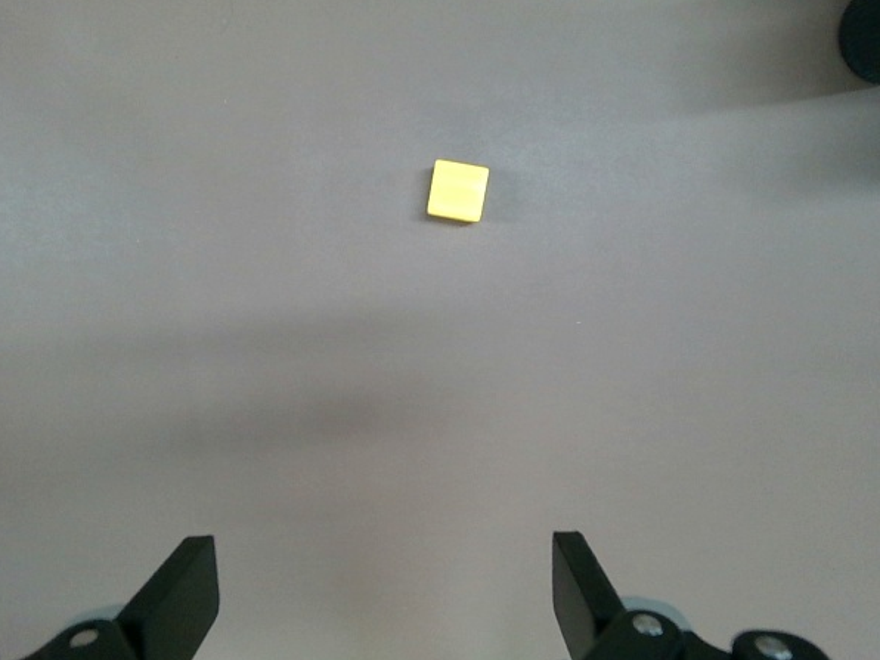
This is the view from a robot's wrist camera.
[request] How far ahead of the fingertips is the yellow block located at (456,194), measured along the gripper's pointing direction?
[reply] 378 mm.
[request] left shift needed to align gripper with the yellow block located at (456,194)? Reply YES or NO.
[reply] NO.
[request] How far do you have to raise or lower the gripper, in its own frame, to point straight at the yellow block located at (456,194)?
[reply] Up by 147 mm.
